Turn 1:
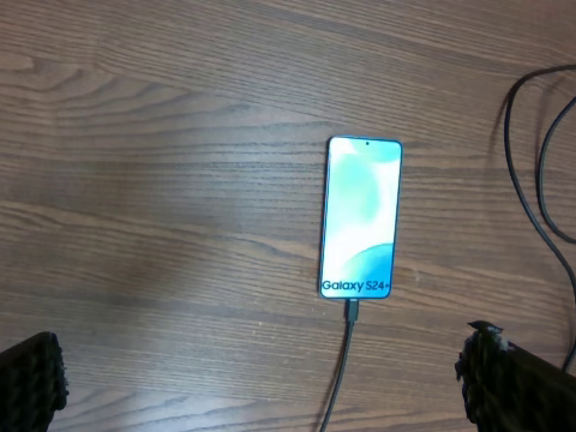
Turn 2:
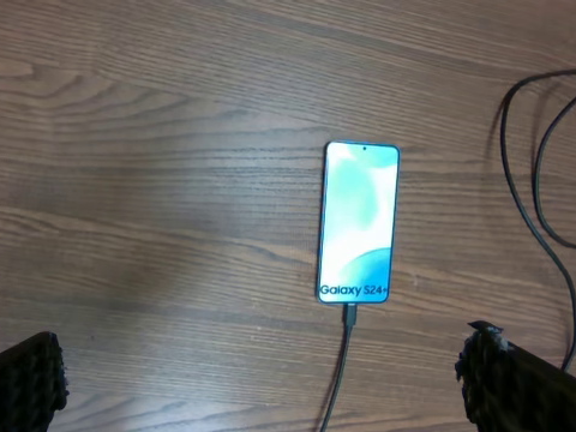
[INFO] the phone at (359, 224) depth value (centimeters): 38.1
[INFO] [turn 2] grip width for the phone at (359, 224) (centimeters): 7.4
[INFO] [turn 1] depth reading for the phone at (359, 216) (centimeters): 37.8
